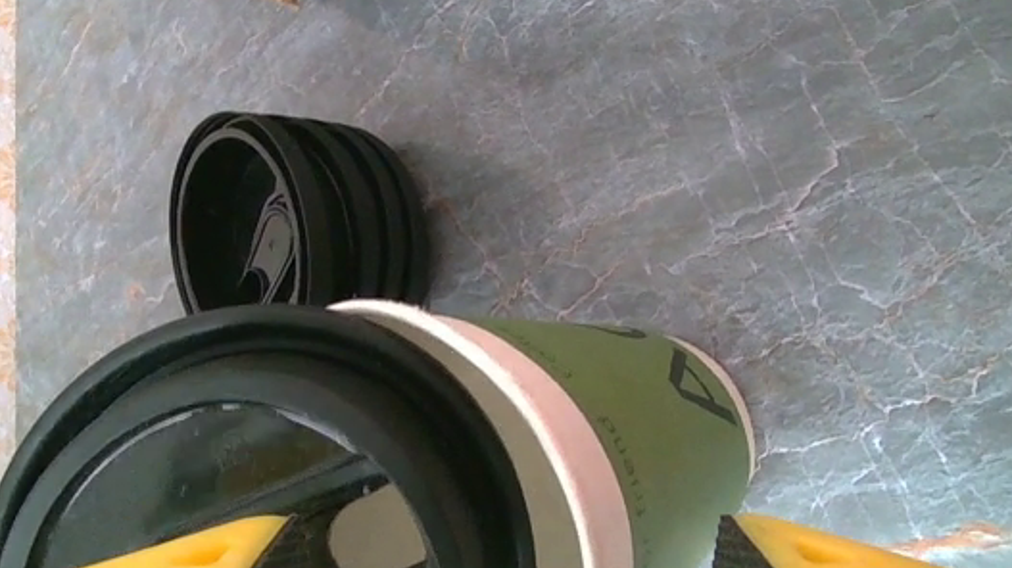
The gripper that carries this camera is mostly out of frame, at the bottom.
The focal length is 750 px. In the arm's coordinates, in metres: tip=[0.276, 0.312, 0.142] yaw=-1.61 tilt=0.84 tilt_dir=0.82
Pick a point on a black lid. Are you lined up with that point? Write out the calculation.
Black lid: at (250, 409)
Where the gripper would land if it went straight down: (585, 521)
Error right in the image ≈ -0.044 m
Error up in the image ≈ 0.015 m
Image right, in the arm's axes = (cos(yaw), sin(yaw)) = (cos(-1.61), sin(-1.61)) = (-0.039, -0.999)
Image up, in the arm's axes = (-sin(yaw), cos(yaw)) = (0.999, -0.039)
Move = error right × image right + error up × image up = -0.044 × (-0.039, -0.999) + 0.015 × (0.999, -0.039) = (0.017, 0.043) m
New position = tip + move = (0.276, 0.312) + (0.017, 0.043) = (0.293, 0.355) m
Distance to move = √(0.017² + 0.043²) = 0.046 m
Lined up (within 0.02 m)? 0.046 ≥ 0.02, so no
